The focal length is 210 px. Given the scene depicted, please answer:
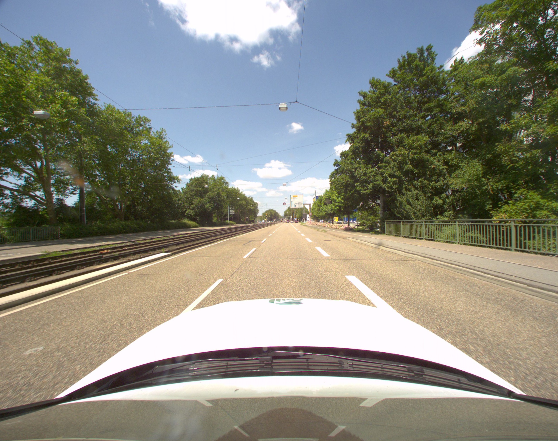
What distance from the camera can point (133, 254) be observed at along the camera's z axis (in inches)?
394

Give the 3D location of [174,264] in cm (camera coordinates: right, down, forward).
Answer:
(-361, 148, 694)

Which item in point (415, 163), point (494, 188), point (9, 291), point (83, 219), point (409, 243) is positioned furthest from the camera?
point (83, 219)

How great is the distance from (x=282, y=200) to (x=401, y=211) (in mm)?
41340

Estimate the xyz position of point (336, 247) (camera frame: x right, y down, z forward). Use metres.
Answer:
(2.76, 1.43, 10.70)

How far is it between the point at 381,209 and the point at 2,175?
34.3 m

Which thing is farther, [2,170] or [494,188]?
[2,170]

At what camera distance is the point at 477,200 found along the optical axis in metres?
12.5

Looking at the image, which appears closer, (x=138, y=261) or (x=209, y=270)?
(x=209, y=270)

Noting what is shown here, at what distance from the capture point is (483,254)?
22.7 ft

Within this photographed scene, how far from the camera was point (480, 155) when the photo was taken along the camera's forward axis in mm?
13200

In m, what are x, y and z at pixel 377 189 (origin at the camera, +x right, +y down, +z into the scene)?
(8.89, -2.72, 19.57)

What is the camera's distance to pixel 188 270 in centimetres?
617

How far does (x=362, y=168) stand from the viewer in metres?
17.5

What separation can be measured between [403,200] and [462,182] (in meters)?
3.31

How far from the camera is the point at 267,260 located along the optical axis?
24.7 feet

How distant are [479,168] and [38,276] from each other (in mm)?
20504

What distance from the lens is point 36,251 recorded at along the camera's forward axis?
11.3 m

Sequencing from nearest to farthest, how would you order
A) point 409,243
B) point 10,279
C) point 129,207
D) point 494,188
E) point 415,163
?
point 10,279, point 409,243, point 494,188, point 415,163, point 129,207

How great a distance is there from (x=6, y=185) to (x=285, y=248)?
2673 cm

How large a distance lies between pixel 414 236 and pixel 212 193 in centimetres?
5020

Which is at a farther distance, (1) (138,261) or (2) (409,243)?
(2) (409,243)

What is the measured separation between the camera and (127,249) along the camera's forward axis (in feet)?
37.4
